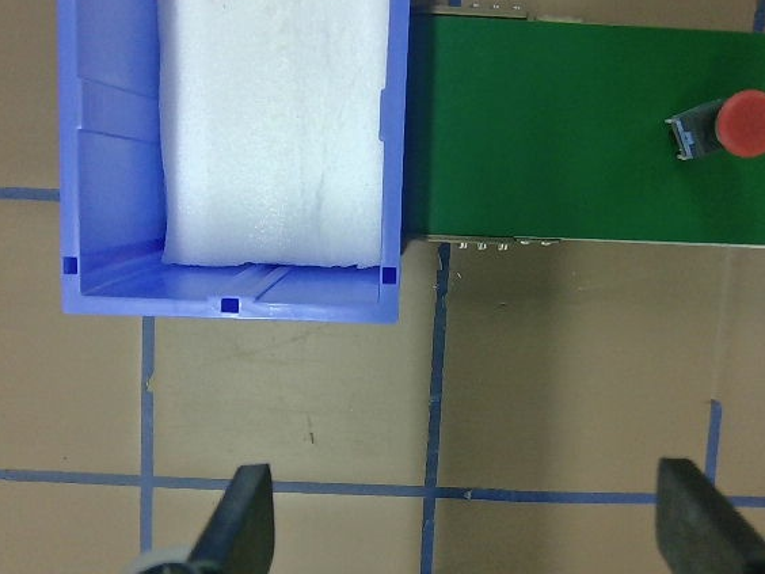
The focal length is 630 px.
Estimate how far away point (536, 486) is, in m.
0.537
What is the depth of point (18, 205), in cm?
50.4
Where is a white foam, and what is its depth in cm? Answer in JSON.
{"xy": [276, 7], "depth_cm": 46.0}
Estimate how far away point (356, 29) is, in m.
0.461
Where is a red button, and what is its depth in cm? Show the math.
Position in the image: (749, 126)
Endpoints: (750, 90), (750, 156)
Span in the image = 156 - 90 = 66 px
Real span ≈ 4.1 cm
Depth = focal length · real span / span in the image = 630 · 4.1 / 66 = 39.1 cm
